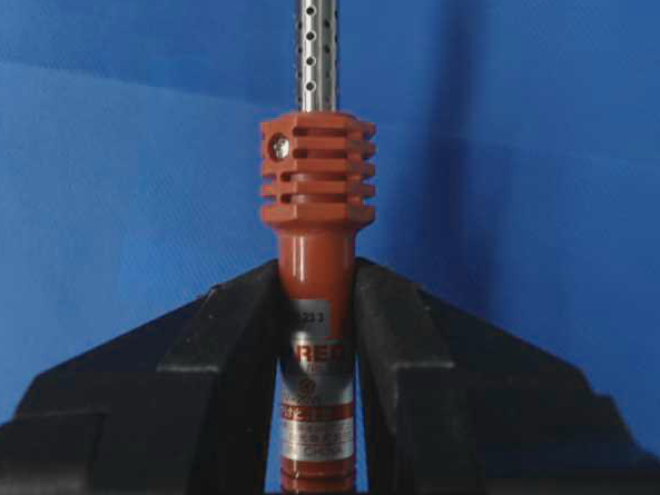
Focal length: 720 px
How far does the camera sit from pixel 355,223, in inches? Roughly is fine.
~6 in
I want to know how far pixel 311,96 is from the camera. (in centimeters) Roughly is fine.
~15 cm
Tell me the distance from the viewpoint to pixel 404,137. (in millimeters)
~200 mm
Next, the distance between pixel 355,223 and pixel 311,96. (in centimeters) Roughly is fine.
~3 cm
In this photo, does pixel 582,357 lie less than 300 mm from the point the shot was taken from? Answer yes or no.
yes
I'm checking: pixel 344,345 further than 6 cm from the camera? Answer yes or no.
yes
